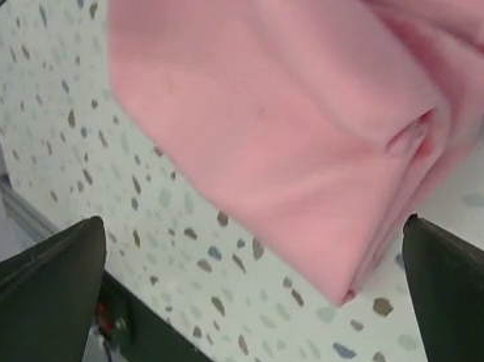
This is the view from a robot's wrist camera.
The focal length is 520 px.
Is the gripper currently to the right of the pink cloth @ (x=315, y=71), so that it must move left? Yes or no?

No.

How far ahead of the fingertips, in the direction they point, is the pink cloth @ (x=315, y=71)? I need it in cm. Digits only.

8.3

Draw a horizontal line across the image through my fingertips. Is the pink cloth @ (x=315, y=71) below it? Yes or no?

No.

